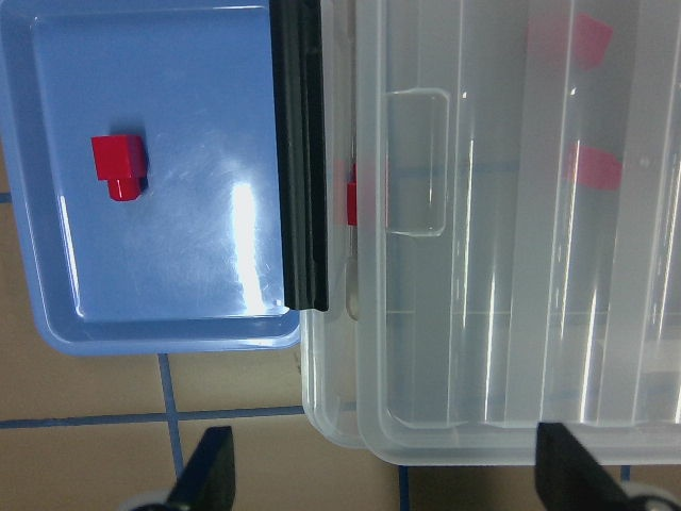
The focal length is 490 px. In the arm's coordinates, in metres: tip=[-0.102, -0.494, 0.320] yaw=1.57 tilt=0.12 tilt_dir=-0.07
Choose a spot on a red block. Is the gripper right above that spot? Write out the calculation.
Red block: at (119, 153)
Where the gripper would land: (358, 242)
Error right in the image ≈ -0.209 m
Error up in the image ≈ 0.087 m
Image right, in the arm's axes = (cos(yaw), sin(yaw)) = (cos(1.57), sin(1.57)) = (0.001, 1.000)
Image up, in the arm's axes = (-sin(yaw), cos(yaw)) = (-1.000, 0.001)
Move = error right × image right + error up × image up = -0.209 × (0.001, 1.000) + 0.087 × (-1.000, 0.001) = (-0.087, -0.209) m
New position = tip + move = (-0.102, -0.494) + (-0.087, -0.209) = (-0.189, -0.703) m
Length of the move = √((-0.087)² + (-0.209)²) = 0.226 m
Lined up (within 0.02 m)? 0.226 ≥ 0.02, so no
